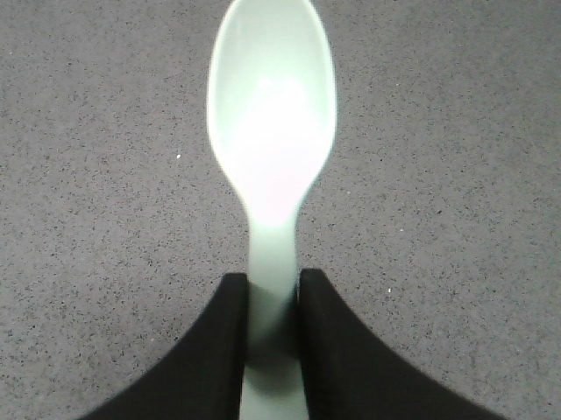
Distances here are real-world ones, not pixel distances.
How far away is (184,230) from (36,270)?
5.70 inches

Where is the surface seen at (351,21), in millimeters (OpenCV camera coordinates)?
(117, -249, 637)

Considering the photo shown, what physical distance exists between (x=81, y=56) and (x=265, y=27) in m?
0.501

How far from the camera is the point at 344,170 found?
0.514 meters

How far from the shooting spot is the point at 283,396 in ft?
0.361

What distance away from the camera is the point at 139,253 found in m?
0.442

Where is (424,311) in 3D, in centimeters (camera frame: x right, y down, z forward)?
(15.4, 12.1, 44.1)

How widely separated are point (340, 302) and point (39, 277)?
406mm

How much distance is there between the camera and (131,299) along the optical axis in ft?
1.377

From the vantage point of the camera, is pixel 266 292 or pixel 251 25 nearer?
pixel 266 292

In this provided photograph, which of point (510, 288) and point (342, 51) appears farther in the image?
point (342, 51)

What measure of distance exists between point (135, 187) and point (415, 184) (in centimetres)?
32.0

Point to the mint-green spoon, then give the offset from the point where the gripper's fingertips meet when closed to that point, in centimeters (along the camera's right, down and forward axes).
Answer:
(273, 115), offset (0.0, -5.0, -0.5)

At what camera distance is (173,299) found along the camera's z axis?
42.3 centimetres

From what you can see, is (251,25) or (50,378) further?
(50,378)

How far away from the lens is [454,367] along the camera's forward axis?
1.369ft

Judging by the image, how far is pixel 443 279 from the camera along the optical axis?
1.507ft

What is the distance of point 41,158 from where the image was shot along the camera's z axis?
1.586 feet
